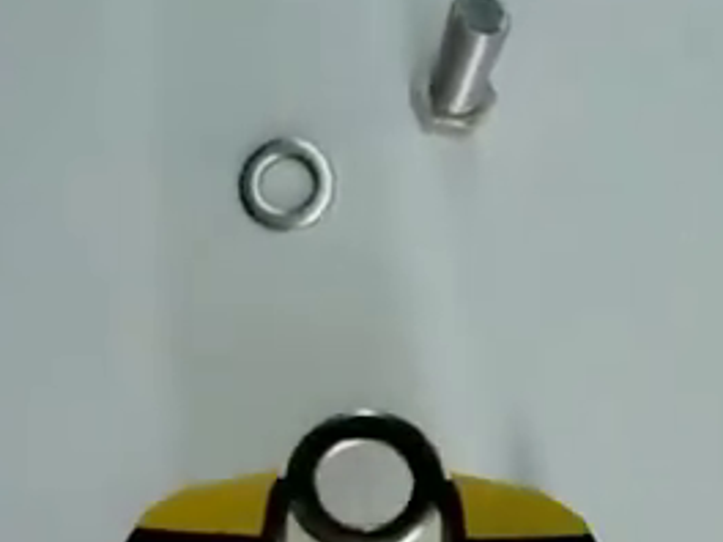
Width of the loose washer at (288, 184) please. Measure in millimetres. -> 35 millimetres or so.
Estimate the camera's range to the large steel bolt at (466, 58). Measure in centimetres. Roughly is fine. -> It's roughly 17 centimetres from the lens.
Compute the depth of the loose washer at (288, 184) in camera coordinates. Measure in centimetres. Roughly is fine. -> The depth is 22 centimetres.
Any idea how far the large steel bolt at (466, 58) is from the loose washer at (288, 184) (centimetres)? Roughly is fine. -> Looks like 8 centimetres.
